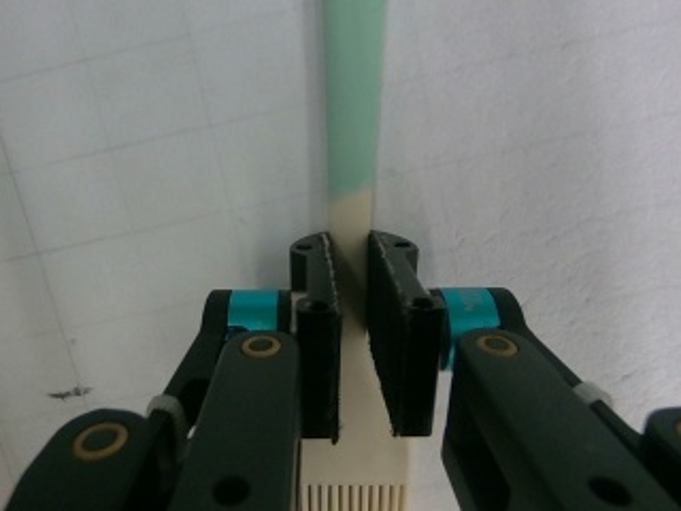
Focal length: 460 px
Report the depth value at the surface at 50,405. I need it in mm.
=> ~111 mm
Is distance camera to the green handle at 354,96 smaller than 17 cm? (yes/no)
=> Yes
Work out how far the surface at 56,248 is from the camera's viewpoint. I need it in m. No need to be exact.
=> ~0.10 m
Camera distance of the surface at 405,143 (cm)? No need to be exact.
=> ~10 cm
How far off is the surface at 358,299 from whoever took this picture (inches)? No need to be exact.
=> ~4 in
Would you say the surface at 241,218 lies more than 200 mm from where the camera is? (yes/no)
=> No
